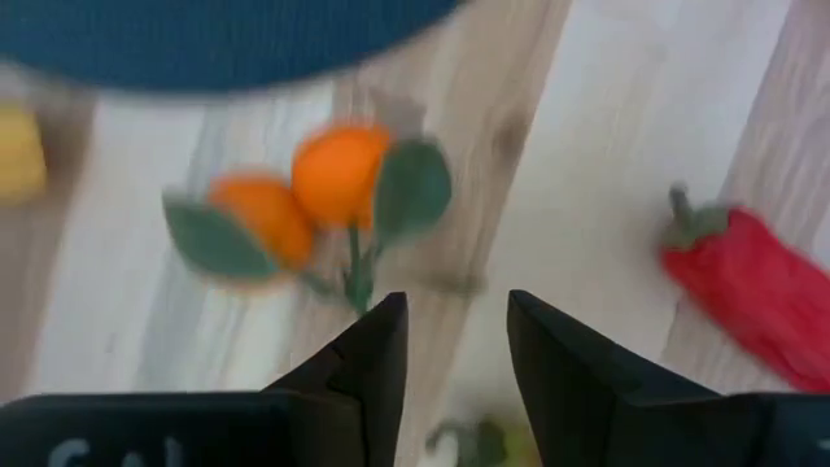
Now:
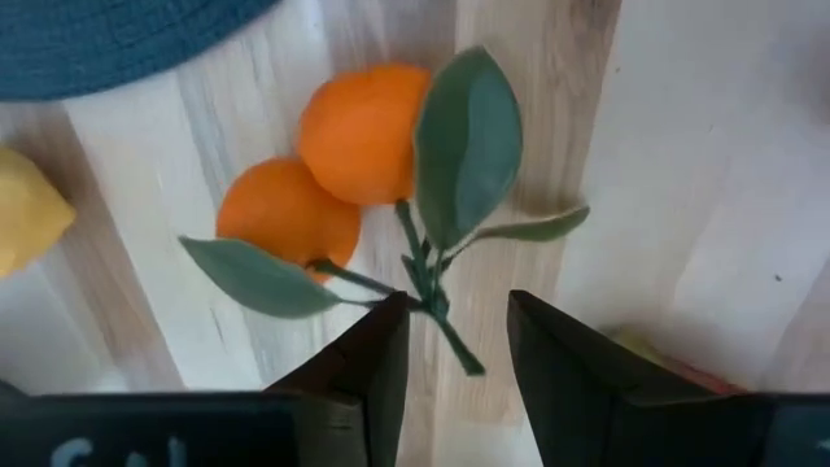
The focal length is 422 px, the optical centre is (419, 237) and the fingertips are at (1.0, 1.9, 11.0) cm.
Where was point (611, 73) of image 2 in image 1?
[514, 190]
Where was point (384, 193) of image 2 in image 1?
[344, 213]
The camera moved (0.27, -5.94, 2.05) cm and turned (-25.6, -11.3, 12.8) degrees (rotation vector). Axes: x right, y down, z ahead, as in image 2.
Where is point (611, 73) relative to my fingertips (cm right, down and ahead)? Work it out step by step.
In image 1: (514, 190)
Lens distortion: small
Corrected for the turn = (514, 190) rotated by (25.6, 11.3, -12.8) degrees = (594, -76)
Shift in y = -76 − 73 = -149 px
Pixels from centre = -76 − 237 = -313 px
Depth = (focal length × move down − pixels from centre × move ahead) ÷ shift = (422 × (-5.94) − (-313) × 2.05) ÷ (-149) = (-2506.68 − (-641.65)) ÷ (-149) = -1865.03 ÷ (-149) = 12.5 cm
Right of the camera = (x − centre x) × depth ÷ focal length = (611 − 419) × 12.5 ÷ 422 = 5.7 cm
Down from the camera = (y − centre y) × depth ÷ focal length = (73 − 237) × 12.5 ÷ 422 = -4.9 cm
From the fingertips = (right, down, depth) − fingertips = (5.7, -4.9, 12.5) − (1.0, 1.9, 11.0) = (4.7, -6.8, 1.5) cm
Would the fingertips close on that exact spot? no
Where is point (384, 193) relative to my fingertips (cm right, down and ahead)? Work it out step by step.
In image 1: (344, 213)
Lens distortion: small
Corrected for the turn = (344, 213) rotated by (25.6, 11.3, -12.8) degrees = (398, 19)
Shift in y = 19 − 193 = -174 px
Pixels from centre = 19 − 237 = -218 px
Depth = (focal length × move down − pixels from centre × move ahead) ÷ shift = (422 × (-5.94) − (-218) × 2.05) ÷ (-174) = (-2506.68 − (-446.9)) ÷ (-174) = -2059.78 ÷ (-174) = 11.8 cm
Right of the camera = (x − centre x) × depth ÷ focal length = (384 − 419) × 11.8 ÷ 422 = -1.0 cm
Down from the camera = (y − centre y) × depth ÷ focal length = (193 − 237) × 11.8 ÷ 422 = -1.2 cm
From the fingertips = (right, down, depth) − fingertips = (-1.0, -1.2, 11.8) − (1.0, 1.9, 11.0) = (-2.0, -3.1, 0.8) cm
Would the fingertips close on that exact spot? no
